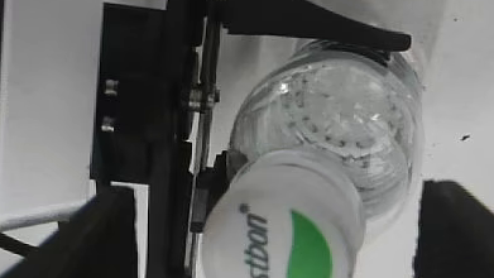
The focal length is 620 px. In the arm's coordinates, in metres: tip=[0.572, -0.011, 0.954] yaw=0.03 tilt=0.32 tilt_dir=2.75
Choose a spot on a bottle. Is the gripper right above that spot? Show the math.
Bottle: pixel (339, 129)
Going straight down, the gripper lands at: (279, 229)
Gap right in the image ≈ 0.002 m
Gap up in the image ≈ 0.001 m
Image right, in the arm's axes = (cos(yaw), sin(yaw)) = (cos(0.03), sin(0.03)) = (1.000, 0.030)
Image up, in the arm's axes = (-sin(yaw), cos(yaw)) = (-0.030, 1.000)
Move = gap right × image right + gap up × image up = 0.002 × (1.000, 0.030) + 0.001 × (-0.030, 1.000) = (0.002, 0.001) m
Goal = tip + move = (0.572, -0.011) + (0.002, 0.001) = (0.574, -0.010) m
Distance to move = √(0.002² + 0.001²) = 0.002 m
Lined up (within 0.02 m)? 0.002 < 0.02, so yes
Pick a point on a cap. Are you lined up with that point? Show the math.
Cap: pixel (283, 252)
Going straight down, the gripper lands at: (279, 229)
Gap right in the image ≈ 0.003 m
Gap up in the image ≈ -0.001 m
Image right, in the arm's axes = (cos(yaw), sin(yaw)) = (cos(0.03), sin(0.03)) = (1.000, 0.030)
Image up, in the arm's axes = (-sin(yaw), cos(yaw)) = (-0.030, 1.000)
Move = gap right × image right + gap up × image up = 0.003 × (1.000, 0.030) + (-0.001) × (-0.030, 1.000) = (0.003, -0.001) m
Goal = tip + move = (0.572, -0.011) + (0.003, -0.001) = (0.575, -0.012) m
Distance to move = √(0.003² + (-0.001)²) = 0.003 m
Lined up (within 0.02 m)? 0.003 < 0.02, so yes
